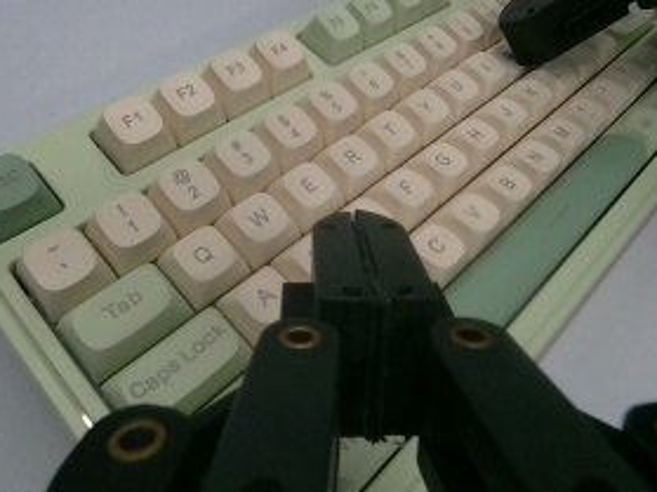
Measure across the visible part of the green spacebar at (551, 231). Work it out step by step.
Physical size: about 1.8 cm
Edges: (528, 207), (571, 251)
Size in the image = sqrt((571 - 528)^2 + (251 - 207)^2) = 62 px
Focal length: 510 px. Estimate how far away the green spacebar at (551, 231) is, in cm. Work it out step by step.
Depth = focal length * physical size / size in the image = 510 * 1.8 / 62 = 14.8 cm
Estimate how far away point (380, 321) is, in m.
0.073
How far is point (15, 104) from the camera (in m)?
0.197
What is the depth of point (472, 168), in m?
0.168
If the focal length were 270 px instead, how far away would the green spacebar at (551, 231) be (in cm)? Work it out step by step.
Depth = focal length * physical size / size in the image = 270 * 1.8 / 62 = 7.8 cm
